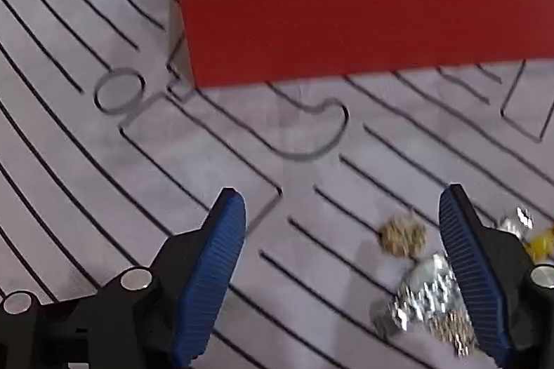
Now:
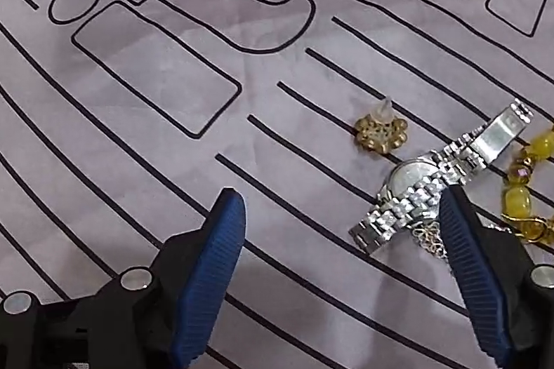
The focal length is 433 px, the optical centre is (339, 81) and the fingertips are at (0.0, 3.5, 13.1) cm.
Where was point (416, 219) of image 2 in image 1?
[429, 313]
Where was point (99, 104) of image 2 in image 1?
[150, 198]
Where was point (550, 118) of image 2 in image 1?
[551, 220]
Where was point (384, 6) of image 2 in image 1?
[410, 114]
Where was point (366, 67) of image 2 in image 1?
[392, 175]
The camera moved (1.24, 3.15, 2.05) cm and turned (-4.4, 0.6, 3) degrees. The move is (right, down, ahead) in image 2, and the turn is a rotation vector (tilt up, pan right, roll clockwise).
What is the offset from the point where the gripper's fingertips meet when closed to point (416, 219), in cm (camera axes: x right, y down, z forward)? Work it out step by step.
In image 1: (429, 313)
Lens distortion: too large to triangulate
Depth ≈ 14.0 cm
Right of the camera ≈ 2.6 cm
Down from the camera ≈ 4.7 cm
From the fingertips = (right, down, depth) - fingertips = (2.6, 4.7, 14.0) - (0.0, 3.5, 13.1) = (2.6, 1.2, 0.9) cm
Between the fingers? maybe
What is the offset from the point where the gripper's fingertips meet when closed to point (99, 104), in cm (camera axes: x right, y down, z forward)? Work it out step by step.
In image 1: (150, 198)
Lens distortion: too large to triangulate
Depth ≈ 14.6 cm
Right of the camera ≈ -9.1 cm
Down from the camera ≈ 0.9 cm
From the fingertips = (right, down, depth) - fingertips = (-9.1, 0.9, 14.6) - (0.0, 3.5, 13.1) = (-9.1, -2.6, 1.5) cm
Between the fingers? no
